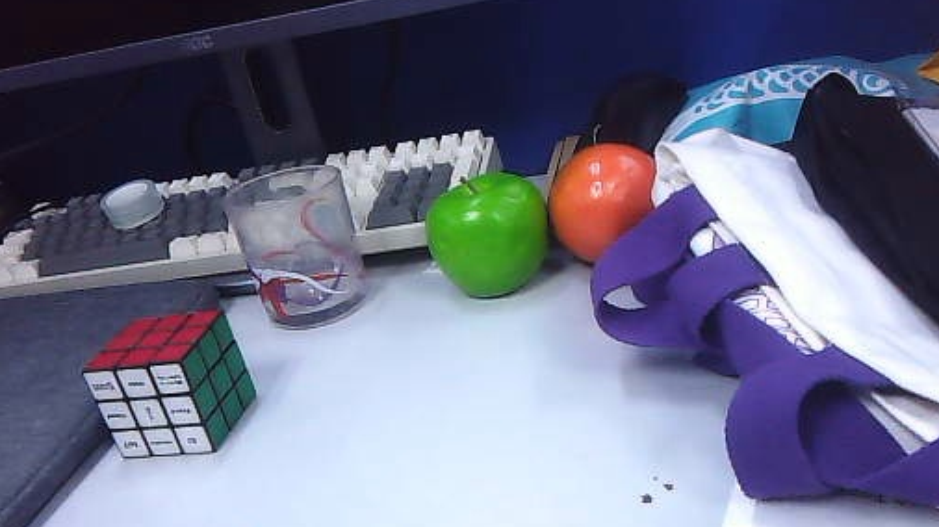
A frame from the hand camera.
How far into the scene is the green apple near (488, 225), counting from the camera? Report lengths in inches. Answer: About 20.1 in
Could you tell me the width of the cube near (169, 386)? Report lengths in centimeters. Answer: About 7.9 cm
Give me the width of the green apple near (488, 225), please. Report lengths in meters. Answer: About 0.074 m
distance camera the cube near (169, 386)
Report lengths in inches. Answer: About 17.0 in
